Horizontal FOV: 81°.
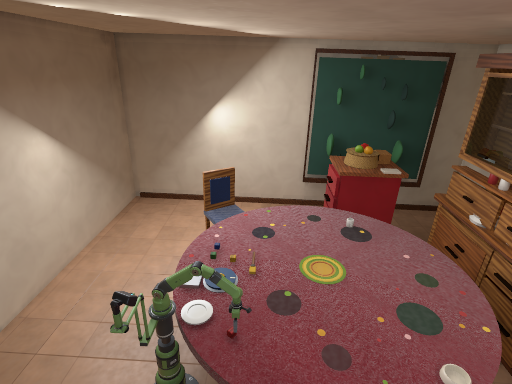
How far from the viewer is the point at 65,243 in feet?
12.165

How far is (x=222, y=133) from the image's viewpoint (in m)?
5.150

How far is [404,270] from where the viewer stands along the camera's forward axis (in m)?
2.617

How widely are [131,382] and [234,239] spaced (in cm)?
144.0

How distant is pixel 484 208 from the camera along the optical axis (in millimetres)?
2946

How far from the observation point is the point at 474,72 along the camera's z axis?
4607 mm

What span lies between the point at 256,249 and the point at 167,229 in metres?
2.240

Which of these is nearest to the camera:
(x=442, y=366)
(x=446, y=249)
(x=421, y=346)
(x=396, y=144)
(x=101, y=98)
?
(x=442, y=366)

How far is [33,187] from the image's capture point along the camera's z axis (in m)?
3.153

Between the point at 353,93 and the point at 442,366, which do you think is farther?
the point at 353,93

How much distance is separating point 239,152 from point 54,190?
2.800m

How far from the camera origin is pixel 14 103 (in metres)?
2.869

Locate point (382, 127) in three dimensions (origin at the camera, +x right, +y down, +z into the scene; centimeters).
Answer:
(208.6, -106.4, 496.0)

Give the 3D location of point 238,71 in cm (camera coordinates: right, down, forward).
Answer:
(-27.6, -190.2, 474.6)

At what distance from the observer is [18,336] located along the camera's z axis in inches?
109.78

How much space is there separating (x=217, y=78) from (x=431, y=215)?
437.6 cm

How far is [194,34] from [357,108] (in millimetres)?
2778

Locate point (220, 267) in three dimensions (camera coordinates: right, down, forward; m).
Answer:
(-0.304, 0.647, 2.575)

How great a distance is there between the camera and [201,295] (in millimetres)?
2263

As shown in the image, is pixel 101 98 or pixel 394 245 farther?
pixel 101 98

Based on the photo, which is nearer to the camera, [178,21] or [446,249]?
[178,21]

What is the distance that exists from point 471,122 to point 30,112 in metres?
4.666

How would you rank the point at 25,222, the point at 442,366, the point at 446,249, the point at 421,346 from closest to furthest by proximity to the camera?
the point at 442,366
the point at 421,346
the point at 25,222
the point at 446,249
